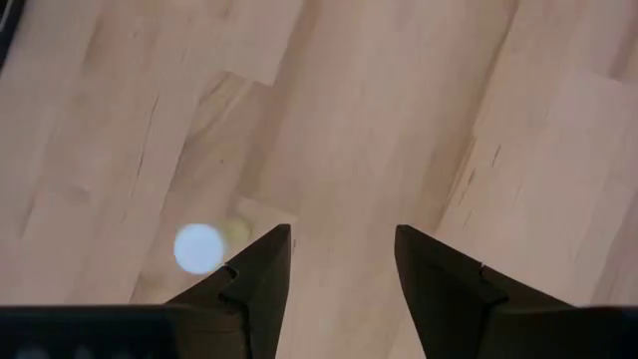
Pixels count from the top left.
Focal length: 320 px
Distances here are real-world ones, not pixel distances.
Question: Pixel x=391, y=200 to pixel x=480, y=253, how far?
Answer: 2.6 inches

Question: Determine whether pixel x=480, y=253 is positioned at a distance of less than 5 inches from the camera. Answer yes or no.
Answer: No

Question: What distance separates pixel x=184, y=219 from the camera?
Answer: 8.5 inches

Question: how far away is pixel x=34, y=280 from the camera in this shot
Answer: 8.8 inches

Question: How far does the camera sit from pixel x=483, y=95?
Answer: 8.1 inches

Question: what is distance of pixel x=391, y=200 to the camera
Answer: 8.2 inches

